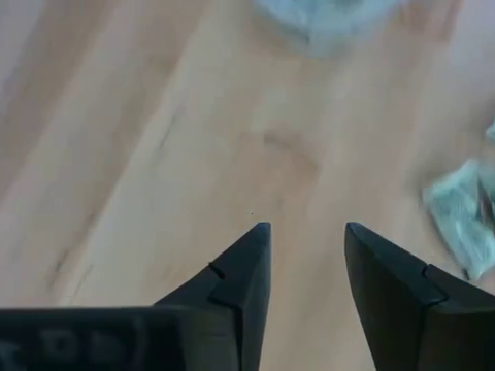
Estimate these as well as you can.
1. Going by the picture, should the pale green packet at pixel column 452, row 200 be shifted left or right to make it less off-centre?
left
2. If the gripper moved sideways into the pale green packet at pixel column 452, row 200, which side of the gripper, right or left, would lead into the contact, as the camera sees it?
right
